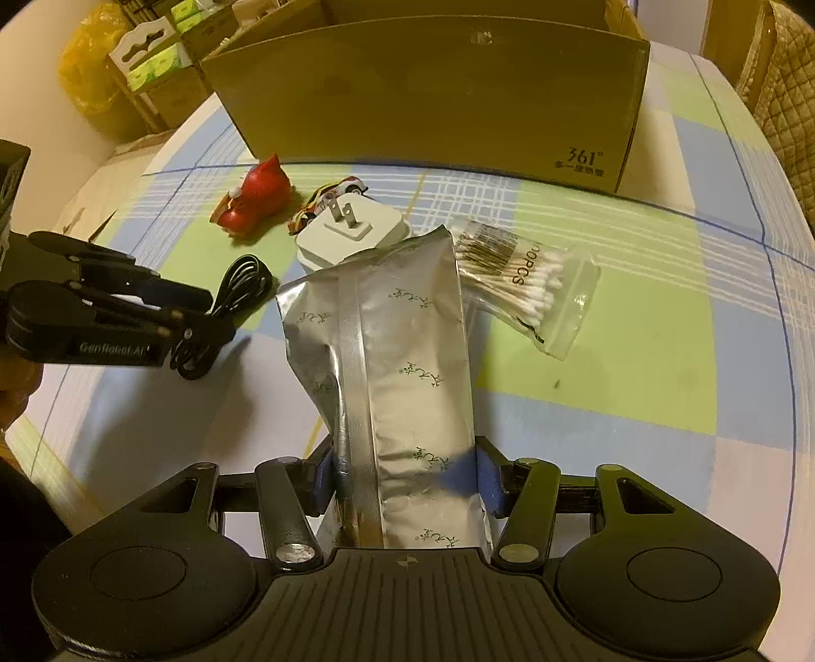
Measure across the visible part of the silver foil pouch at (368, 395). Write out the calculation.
Physical size ≈ 5.4 cm
Endpoints: (312, 402), (470, 385)
Size in pixels = √((470 − 312)² + (402 − 385)²) = 159 px
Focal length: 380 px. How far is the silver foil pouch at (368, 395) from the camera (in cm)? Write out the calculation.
Distance from the camera = focal length × physical size ÷ size in pixels = 380 × 5.4 ÷ 159 = 12.9 cm
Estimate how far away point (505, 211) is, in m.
0.252
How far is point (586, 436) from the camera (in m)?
0.179
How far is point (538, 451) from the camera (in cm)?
18.1
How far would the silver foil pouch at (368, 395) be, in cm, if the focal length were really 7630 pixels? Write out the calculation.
Distance from the camera = focal length × physical size ÷ size in pixels = 7630 × 5.4 ÷ 159 = 259.1 cm
